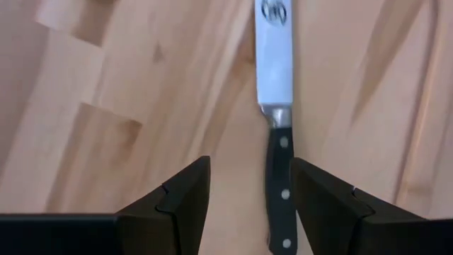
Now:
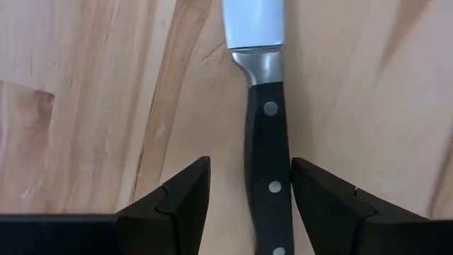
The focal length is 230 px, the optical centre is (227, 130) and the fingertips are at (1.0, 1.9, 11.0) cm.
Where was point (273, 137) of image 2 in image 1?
[286, 162]
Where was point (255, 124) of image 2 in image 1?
[273, 153]
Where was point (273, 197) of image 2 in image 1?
[283, 203]
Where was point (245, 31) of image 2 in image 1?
[269, 93]
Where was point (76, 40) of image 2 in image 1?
[163, 89]
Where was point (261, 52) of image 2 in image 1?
[278, 107]
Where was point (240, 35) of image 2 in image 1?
[266, 95]
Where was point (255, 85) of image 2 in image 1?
[274, 128]
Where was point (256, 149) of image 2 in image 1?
[276, 169]
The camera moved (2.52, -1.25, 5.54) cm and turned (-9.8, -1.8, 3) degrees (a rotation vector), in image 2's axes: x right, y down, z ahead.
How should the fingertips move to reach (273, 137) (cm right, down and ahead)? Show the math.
Match in image 1: (286, 162)
Lens distortion: small
Corrected for the turn = (286, 162) rotated by (9.8, 1.8, -3) degrees = (294, 119)
Disparity in x = 294 - 273 = 21 px
Pixels from centre = 294 - 227 = 67 px
Depth = (focal length · move right - pixels from centre · move ahead) / disparity = (230 · 2.52 - 67 · 5.54) / 21 = (579.6 - 371.18) / 21 = 208.42 / 21 = 9.9 cm
Right of the camera = (x - centre x) · depth / focal length = (273 - 227) · 9.9 / 230 = 2.0 cm
Down from the camera = (y - centre y) · depth / focal length = (137 - 130) · 9.9 / 230 = 0.3 cm
From the fingertips = (right, down, depth) - fingertips = (2.0, 0.3, 9.9) - (1.0, 1.9, 11.0) = (1.0, -1.6, -1.1) cm
Would the fingertips close on that exact spot? no
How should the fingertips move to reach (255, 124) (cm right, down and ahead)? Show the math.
Match in image 1: (273, 153)
Lens distortion: small
Corrected for the turn = (273, 153) rotated by (9.8, 1.8, -3) degrees = (281, 111)
Disparity in x = 281 - 255 = 26 px
Pixels from centre = 281 - 227 = 54 px
Depth = (focal length · move right - pixels from centre · move ahead) / disparity = (230 · 2.52 - 54 · 5.54) / 26 = (579.6 - 299.16) / 26 = 280.44 / 26 = 10.8 cm
Right of the camera = (x - centre x) · depth / focal length = (255 - 227) · 10.8 / 230 = 1.3 cm
Down from the camera = (y - centre y) · depth / focal length = (124 - 130) · 10.8 / 230 = -0.3 cm
From the fingertips = (right, down, depth) - fingertips = (1.3, -0.3, 10.8) - (1.0, 1.9, 11.0) = (0.3, -2.2, -0.2) cm
Would the fingertips close on that exact spot? no
